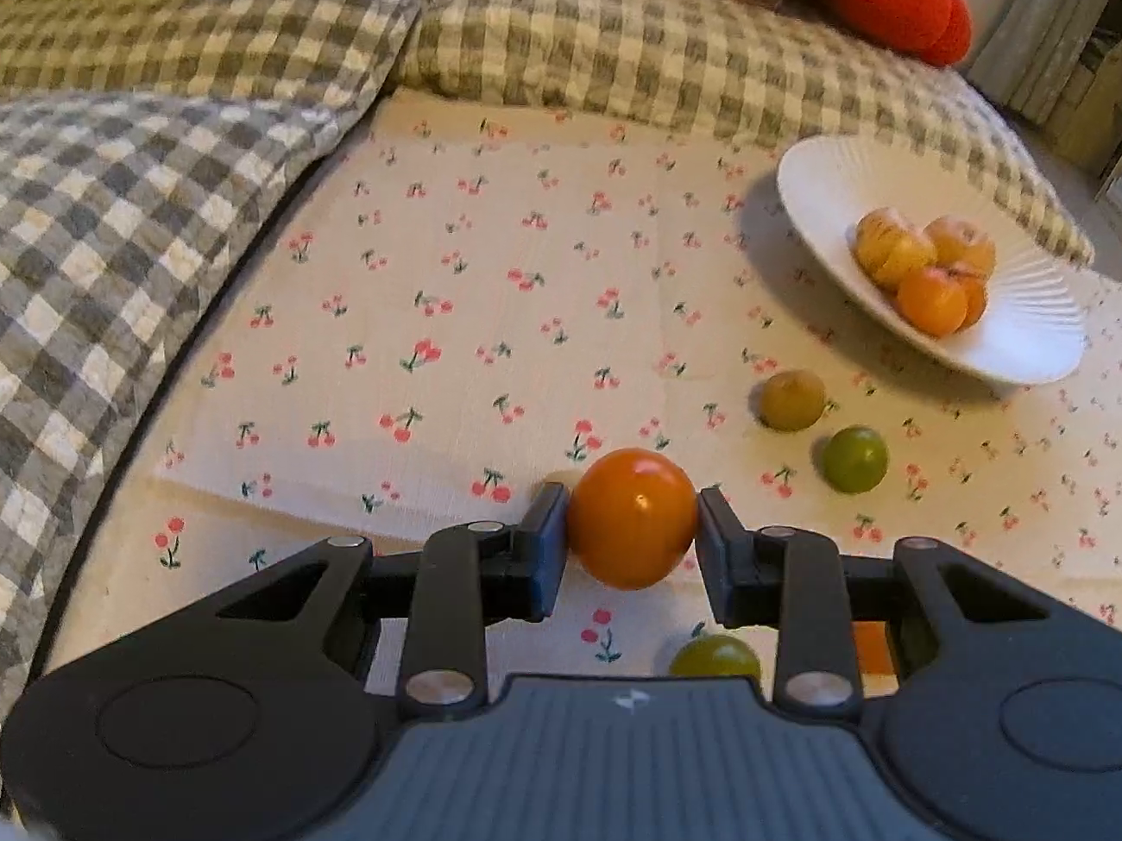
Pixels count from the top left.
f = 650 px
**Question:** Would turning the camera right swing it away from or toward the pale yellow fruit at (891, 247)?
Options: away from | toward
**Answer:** toward

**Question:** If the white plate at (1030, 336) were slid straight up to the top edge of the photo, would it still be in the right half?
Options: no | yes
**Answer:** yes

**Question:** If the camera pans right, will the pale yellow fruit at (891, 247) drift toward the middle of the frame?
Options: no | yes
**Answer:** yes

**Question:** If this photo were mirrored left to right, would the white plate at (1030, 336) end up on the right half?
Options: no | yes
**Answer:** no

